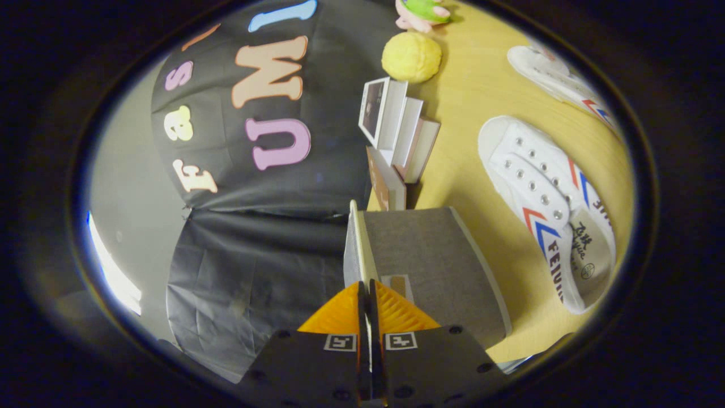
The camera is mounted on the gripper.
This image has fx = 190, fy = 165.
Which object has the greater depth, the black booth wall at pixel (255,238) or the grey storage box at pixel (436,266)?

The black booth wall

What depth does the camera see the wooden table at pixel (481,102) at? Roughly is fine.

7 inches

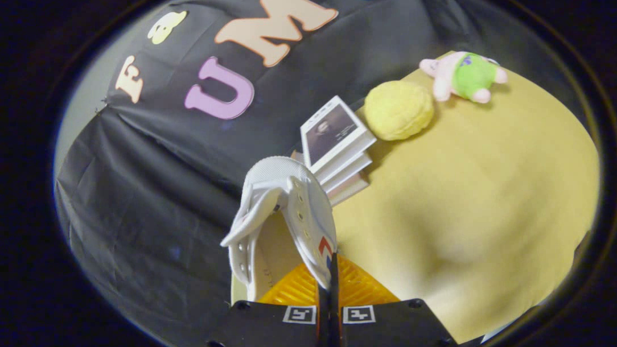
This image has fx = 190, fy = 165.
Which object has the greater depth, the spot at (260,122) or the soft toy at pixel (467,76)?

The spot at (260,122)

What depth does the camera see the yellow ball at pixel (398,110) at? Roughly is fine.

13 inches

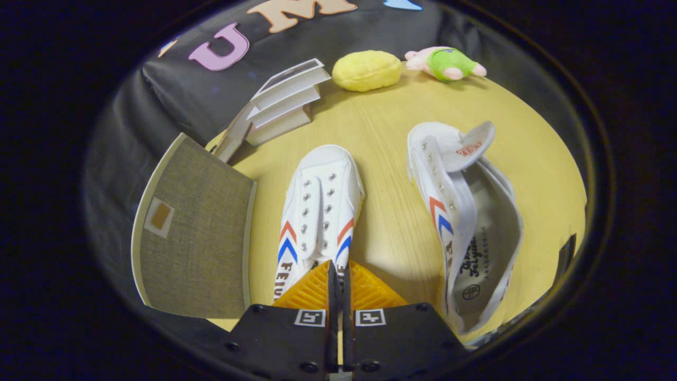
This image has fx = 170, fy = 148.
Which object has the greater depth, the upright shoe at pixel (320,211) or the wooden table at pixel (381,132)?

The wooden table

What depth does the camera see the spot at (395,271) at? Roughly is fine.

6 inches

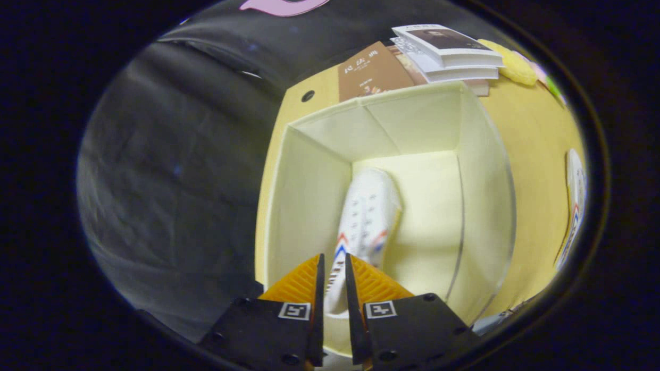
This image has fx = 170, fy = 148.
Which object has the greater depth, the white sneaker at pixel (363,216) or the brown booklet at pixel (372,71)?

The brown booklet

What depth does the camera see the spot at (288,124) at? Roughly is fine.

7 inches

